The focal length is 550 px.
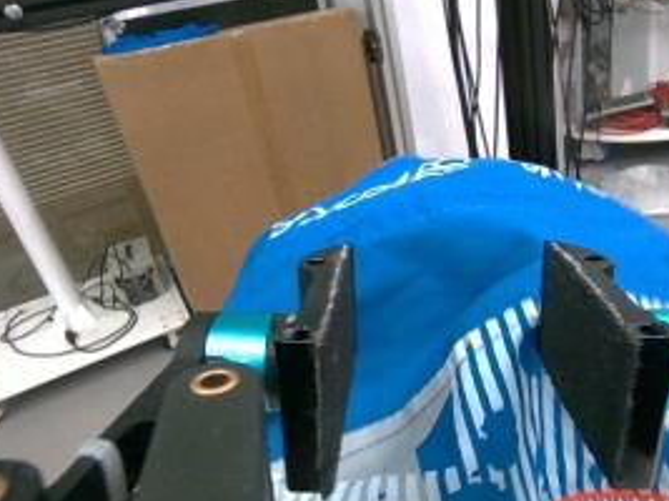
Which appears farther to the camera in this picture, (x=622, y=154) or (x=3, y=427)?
(x=622, y=154)

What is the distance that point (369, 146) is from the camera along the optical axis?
1804 millimetres

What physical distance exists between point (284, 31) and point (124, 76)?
17.93 inches

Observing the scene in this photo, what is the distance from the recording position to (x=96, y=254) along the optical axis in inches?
82.99

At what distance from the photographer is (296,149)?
170.3 cm

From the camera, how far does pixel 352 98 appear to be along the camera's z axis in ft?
5.698

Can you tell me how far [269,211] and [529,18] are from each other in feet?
3.112

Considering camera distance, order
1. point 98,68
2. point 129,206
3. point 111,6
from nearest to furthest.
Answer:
point 111,6
point 98,68
point 129,206

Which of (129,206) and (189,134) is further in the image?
(129,206)

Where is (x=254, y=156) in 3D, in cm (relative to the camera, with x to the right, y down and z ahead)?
(-23.2, -27.7, 165.6)

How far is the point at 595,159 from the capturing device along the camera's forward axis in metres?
2.525

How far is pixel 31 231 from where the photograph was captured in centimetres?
168.5

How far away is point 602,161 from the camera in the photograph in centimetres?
249.9

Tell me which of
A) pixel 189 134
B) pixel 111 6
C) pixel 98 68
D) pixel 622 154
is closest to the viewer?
pixel 111 6

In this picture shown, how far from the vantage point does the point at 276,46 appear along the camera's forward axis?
1.601 metres

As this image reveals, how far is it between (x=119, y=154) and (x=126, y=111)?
0.566 metres

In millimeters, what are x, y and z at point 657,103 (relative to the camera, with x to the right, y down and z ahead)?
(1506, -687, 2405)

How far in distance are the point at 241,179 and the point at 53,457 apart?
2.925ft

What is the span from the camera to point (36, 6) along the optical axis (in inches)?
30.21

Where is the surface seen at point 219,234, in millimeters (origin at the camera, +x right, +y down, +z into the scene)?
(-342, -48, 1695)

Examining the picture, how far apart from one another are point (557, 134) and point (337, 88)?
753 mm

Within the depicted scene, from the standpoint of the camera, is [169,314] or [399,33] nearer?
[399,33]

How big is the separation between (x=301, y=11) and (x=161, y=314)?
3.554 ft
